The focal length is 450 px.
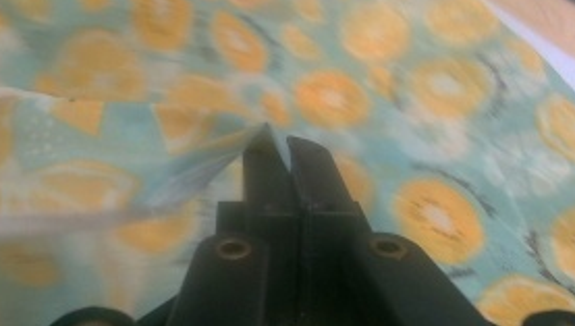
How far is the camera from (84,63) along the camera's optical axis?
25.4cm

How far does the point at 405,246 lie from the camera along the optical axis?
2.97 inches

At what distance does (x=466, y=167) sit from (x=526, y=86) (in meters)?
0.076

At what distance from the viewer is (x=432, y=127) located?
0.280 metres

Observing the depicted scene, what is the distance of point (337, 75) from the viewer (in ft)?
0.970

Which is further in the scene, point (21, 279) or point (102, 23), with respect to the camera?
point (102, 23)

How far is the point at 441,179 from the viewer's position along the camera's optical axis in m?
0.262

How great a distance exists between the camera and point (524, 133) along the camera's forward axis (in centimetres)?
27.9

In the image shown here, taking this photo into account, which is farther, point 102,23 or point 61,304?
point 102,23

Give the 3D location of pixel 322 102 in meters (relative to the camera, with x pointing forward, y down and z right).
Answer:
(0.282, -0.037, 0.021)

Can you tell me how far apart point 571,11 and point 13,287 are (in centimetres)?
48.2

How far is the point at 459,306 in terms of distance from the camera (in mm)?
62

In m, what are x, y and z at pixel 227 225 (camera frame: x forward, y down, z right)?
(0.085, 0.012, -0.012)

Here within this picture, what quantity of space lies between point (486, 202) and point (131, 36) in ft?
0.752

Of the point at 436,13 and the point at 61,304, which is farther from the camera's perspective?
the point at 436,13

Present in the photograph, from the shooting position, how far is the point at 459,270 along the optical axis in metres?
0.235
